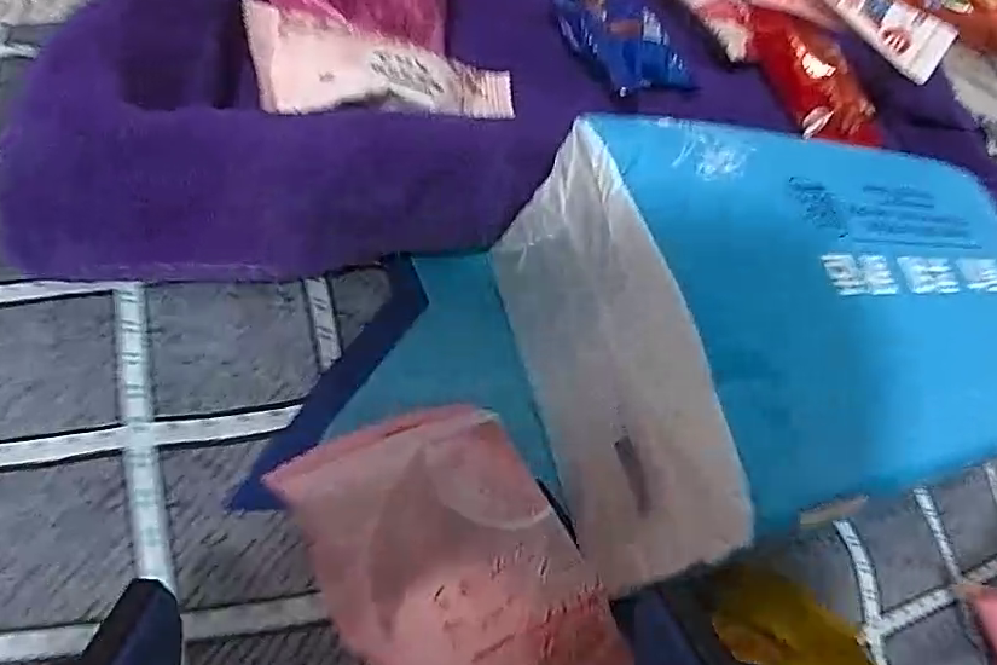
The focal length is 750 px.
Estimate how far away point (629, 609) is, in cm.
14.8
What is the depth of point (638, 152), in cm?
13.0
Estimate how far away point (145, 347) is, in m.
0.151
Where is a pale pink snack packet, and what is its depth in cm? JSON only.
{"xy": [452, 574], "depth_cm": 12.5}
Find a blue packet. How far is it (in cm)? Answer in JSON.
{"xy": [606, 29], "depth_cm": 20.6}
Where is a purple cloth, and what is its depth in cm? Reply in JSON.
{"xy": [143, 160], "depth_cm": 13.5}
